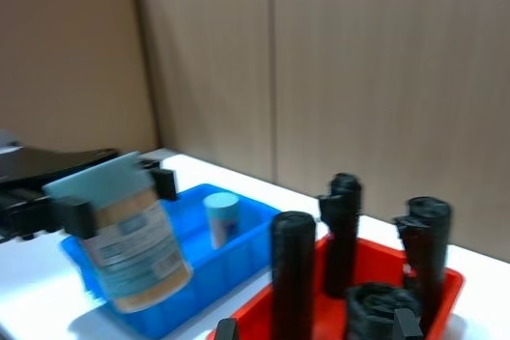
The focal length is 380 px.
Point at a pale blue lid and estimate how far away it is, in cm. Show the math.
Pixel: (110, 182)
Edges: (91, 167), (106, 205)
Span in the image = √((106 − 91)² + (205 − 167)²) = 41 px
True span ≈ 2.0 cm
Distance = focal length × true span ÷ span in the image = 380 × 2.0 ÷ 41 = 18.5 cm
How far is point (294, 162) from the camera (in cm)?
75.1
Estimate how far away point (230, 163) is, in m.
0.861
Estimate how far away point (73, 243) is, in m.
0.449
